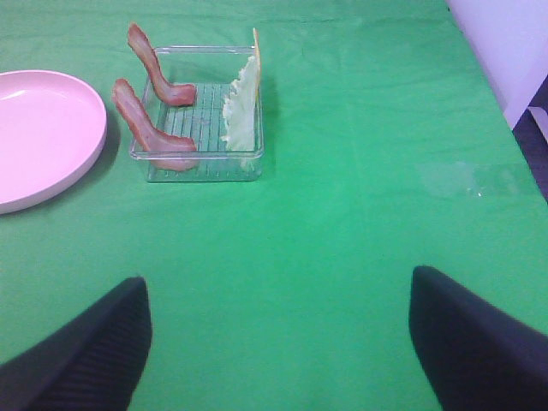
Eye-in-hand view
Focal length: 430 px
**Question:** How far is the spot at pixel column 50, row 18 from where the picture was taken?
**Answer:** 64.5 cm

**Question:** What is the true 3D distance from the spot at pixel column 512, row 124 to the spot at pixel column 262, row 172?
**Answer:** 39.6 cm

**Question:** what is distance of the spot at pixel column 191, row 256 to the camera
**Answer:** 40.2 cm

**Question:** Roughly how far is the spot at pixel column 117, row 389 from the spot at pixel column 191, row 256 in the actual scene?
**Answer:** 30.8 cm

